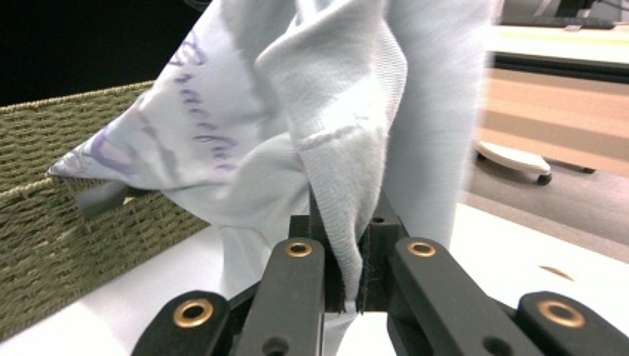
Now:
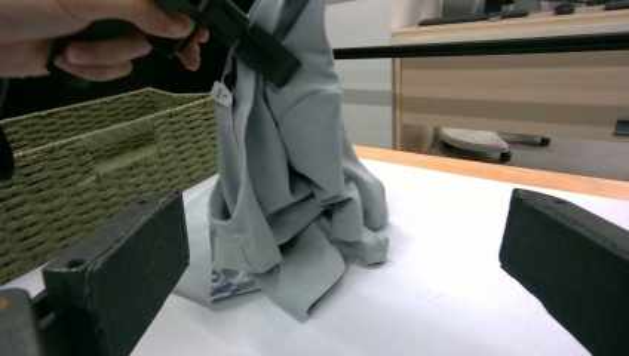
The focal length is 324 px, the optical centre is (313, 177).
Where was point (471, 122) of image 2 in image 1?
[519, 142]
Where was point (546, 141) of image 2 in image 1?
[591, 170]
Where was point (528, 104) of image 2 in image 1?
[593, 134]
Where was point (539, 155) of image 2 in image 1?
[582, 182]
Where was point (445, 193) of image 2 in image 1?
hidden
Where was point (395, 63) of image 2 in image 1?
hidden
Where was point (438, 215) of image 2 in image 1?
out of view
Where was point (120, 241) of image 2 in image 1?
on the gripper
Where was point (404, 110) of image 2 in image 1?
hidden
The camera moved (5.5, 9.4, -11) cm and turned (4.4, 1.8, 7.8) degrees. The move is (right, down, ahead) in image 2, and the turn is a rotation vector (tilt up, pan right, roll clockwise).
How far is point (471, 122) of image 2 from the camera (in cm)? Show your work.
Same point in image 1: (519, 142)
Lens distortion: small
Without the rotation = (519, 142) rotated by (-4.4, -1.8, -7.8) degrees = (499, 141)
Shift in x = 499 - 471 = 28 px
Pixels from centre = 499 - 313 = 186 px
Depth = (focal length × move right - pixels from centre × move ahead) / shift = (324 × 5.5 - 186 × (-11)) / 28 = (1782 - (-2046)) / 28 = 3828 / 28 = 136.7 cm
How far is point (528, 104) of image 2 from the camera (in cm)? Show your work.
Same point in image 1: (593, 134)
Lens distortion: small
Without the rotation = (593, 134) rotated by (-4.4, -1.8, -7.8) degrees = (566, 124)
Shift in x = 566 - 528 = 38 px
Pixels from centre = 566 - 313 = 253 px
Depth = (focal length × move right - pixels from centre × move ahead) / shift = (324 × 5.5 - 253 × (-11)) / 38 = (1782 - (-2783)) / 38 = 4565 / 38 = 120.1 cm
